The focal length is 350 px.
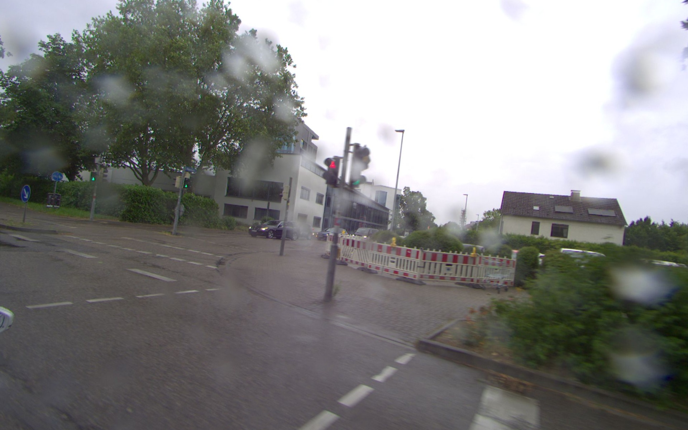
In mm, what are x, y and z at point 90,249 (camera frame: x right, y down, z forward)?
(-7253, 677, 10046)

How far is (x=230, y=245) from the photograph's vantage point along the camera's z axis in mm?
17423

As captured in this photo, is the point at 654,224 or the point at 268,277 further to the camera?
the point at 654,224

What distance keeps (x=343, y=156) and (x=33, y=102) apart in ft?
123

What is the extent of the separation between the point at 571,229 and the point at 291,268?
46892mm

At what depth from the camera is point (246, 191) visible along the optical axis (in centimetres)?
5475

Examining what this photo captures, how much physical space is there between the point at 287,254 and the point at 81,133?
27.1m

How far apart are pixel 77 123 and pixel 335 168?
3399cm

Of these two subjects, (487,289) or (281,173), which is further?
(281,173)

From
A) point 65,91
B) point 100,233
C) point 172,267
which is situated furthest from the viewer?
point 65,91

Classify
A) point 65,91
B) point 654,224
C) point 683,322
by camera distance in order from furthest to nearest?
1. point 654,224
2. point 65,91
3. point 683,322

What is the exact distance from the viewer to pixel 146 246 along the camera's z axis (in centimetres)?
1260

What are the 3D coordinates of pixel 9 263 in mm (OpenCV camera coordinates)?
(-6537, 733, 6887)

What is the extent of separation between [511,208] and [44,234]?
51.5m

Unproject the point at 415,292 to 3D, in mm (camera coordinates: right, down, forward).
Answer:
(1880, 1759, 9495)

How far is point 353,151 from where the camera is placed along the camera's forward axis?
7.06 m

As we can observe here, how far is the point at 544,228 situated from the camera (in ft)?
156

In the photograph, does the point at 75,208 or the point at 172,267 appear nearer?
the point at 172,267

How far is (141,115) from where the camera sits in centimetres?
2595

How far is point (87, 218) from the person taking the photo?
2266 cm

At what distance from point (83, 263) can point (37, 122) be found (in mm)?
30372

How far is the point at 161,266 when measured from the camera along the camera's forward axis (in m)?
8.86

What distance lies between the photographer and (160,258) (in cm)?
1034
